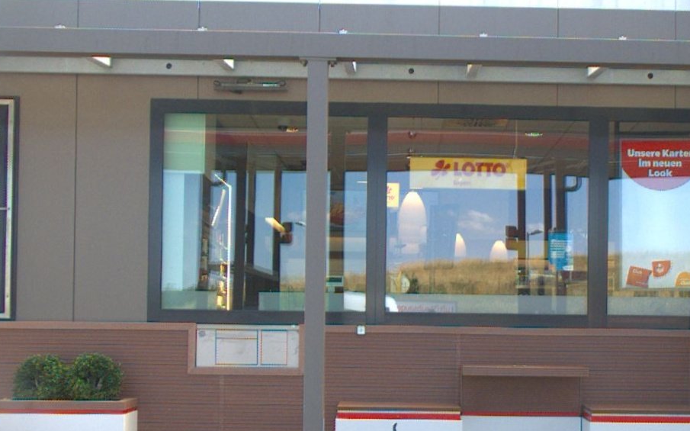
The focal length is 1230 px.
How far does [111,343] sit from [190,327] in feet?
2.14

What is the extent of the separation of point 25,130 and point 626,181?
5053mm

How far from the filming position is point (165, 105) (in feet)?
34.1

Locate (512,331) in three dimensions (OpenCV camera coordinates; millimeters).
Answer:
(1389, 912, 10112)

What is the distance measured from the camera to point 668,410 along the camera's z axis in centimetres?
955

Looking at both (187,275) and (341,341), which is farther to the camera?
(187,275)

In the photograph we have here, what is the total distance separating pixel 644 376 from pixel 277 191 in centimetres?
590

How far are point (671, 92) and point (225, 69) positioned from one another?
3714mm

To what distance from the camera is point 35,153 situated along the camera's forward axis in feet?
34.3

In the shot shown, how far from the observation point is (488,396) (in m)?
10.0

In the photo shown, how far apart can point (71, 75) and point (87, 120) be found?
377 millimetres

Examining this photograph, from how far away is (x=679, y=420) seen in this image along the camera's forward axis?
952 cm

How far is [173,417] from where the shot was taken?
33.3 feet

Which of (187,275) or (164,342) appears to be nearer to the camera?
(164,342)

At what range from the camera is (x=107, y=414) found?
9689 mm

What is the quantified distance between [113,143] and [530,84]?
349 cm

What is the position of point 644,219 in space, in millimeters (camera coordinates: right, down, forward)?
(2590, 27, 10506)

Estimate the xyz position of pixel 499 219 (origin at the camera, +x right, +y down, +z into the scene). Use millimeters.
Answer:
(2178, 46, 17371)

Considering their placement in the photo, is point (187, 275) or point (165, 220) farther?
point (187, 275)

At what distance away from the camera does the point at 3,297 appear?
10297mm

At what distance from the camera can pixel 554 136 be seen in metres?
12.8
